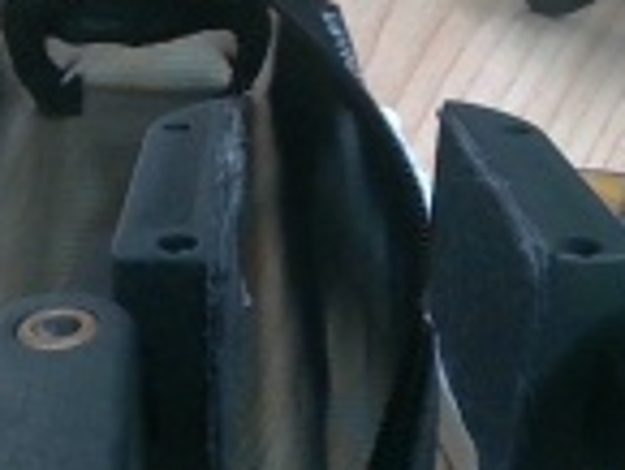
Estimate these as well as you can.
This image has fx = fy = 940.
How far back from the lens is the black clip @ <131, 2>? 20.2 cm
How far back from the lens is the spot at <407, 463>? 9.2 cm
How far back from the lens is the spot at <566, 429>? 8.2 cm
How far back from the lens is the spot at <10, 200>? 21.4 cm
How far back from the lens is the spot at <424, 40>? 25.0 cm
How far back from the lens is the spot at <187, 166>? 9.0 cm
